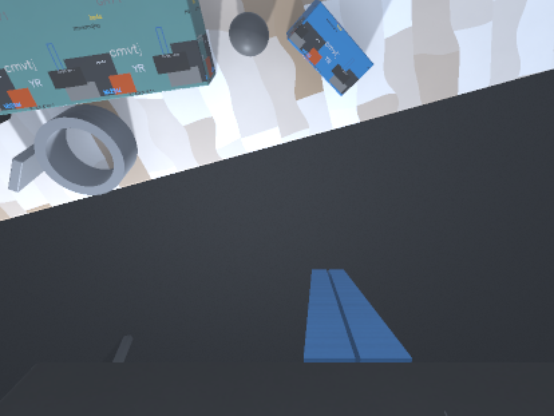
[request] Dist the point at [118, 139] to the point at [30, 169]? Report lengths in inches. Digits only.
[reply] 4.6
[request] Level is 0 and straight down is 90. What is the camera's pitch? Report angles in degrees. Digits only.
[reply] 57
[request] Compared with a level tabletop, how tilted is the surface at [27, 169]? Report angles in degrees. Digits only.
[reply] 89
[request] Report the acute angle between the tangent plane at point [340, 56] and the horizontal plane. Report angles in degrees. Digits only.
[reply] 0
